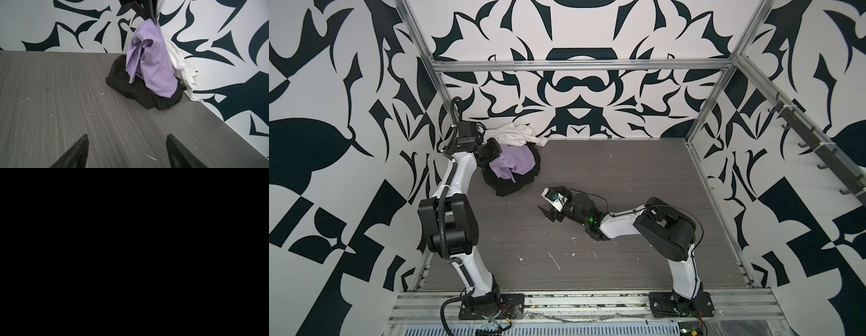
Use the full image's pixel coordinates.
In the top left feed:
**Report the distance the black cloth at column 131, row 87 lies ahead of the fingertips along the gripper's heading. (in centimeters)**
18.8cm

